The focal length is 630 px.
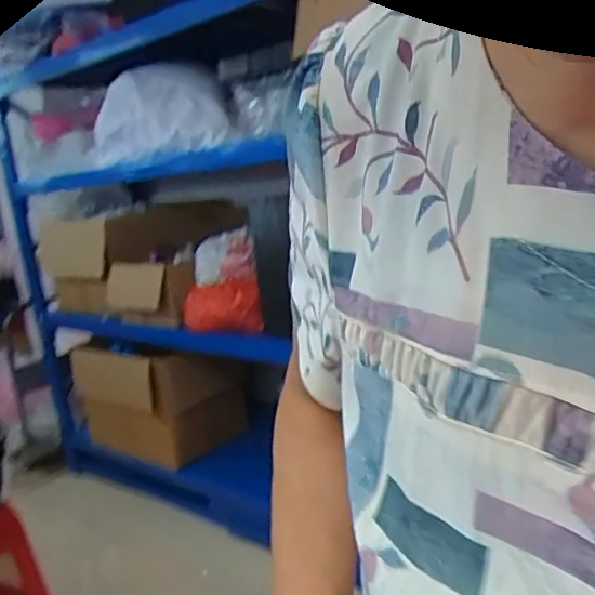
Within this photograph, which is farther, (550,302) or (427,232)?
(427,232)

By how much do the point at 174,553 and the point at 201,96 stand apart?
135.9cm

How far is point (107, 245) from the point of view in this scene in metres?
1.93

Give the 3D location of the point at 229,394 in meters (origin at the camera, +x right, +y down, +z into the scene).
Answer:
(-0.220, 0.315, 2.033)

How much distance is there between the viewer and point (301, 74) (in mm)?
277

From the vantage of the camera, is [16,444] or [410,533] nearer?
[410,533]

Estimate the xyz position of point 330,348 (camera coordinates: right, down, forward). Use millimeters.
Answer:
(16, 25, 306)

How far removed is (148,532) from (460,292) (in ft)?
6.61

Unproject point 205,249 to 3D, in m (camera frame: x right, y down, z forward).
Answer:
(-0.252, -0.131, 1.703)

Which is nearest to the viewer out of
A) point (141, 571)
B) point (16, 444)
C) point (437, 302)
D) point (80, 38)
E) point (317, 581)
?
point (437, 302)

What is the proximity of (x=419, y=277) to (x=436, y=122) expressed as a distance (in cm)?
5.4

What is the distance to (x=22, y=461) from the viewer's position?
2.43 meters

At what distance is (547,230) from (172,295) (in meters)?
1.65

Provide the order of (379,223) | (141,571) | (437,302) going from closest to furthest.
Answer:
(437,302) → (379,223) → (141,571)

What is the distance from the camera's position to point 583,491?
162 millimetres

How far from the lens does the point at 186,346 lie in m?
1.96

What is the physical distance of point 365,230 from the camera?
0.26 metres

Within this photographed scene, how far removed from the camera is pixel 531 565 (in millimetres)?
176

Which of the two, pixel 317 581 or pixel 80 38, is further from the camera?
pixel 80 38

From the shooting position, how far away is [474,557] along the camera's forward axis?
19.0 centimetres

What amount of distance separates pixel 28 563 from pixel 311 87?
64.52 inches

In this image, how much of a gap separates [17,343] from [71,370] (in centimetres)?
31.5

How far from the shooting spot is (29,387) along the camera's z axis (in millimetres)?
2457
